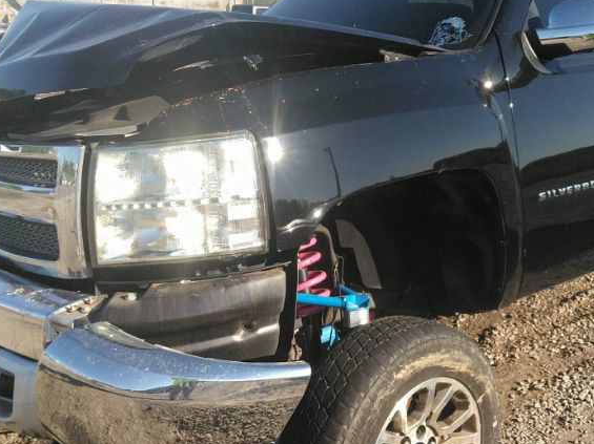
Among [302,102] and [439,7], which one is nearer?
[302,102]

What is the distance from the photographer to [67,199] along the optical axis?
2.16 m

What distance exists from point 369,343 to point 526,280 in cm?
90

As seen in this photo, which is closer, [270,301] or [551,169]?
[270,301]

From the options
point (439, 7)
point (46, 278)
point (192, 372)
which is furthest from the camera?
point (439, 7)

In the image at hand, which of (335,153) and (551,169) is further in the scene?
(551,169)

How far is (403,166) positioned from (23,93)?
3.66ft

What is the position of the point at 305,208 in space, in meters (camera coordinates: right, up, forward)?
(0.03, 0.04, 2.15)

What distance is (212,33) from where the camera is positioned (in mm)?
2198

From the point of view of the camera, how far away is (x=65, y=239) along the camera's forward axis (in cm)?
219

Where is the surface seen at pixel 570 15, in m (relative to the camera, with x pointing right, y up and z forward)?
(0.96, 0.73, 2.67)

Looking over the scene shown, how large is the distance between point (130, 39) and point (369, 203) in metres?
0.89

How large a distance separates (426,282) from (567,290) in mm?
2120

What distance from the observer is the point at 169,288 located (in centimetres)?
214

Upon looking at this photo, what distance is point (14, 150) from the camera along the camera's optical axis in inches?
93.5

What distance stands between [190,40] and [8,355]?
979 mm

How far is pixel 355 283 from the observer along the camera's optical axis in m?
2.79

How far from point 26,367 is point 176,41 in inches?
37.4

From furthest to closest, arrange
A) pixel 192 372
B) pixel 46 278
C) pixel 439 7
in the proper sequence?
pixel 439 7 → pixel 46 278 → pixel 192 372

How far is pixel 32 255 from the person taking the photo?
7.87 feet

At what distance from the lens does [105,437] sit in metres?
1.99

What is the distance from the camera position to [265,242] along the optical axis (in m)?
2.14

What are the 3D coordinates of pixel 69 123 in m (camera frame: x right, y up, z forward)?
(-0.61, 0.27, 2.25)
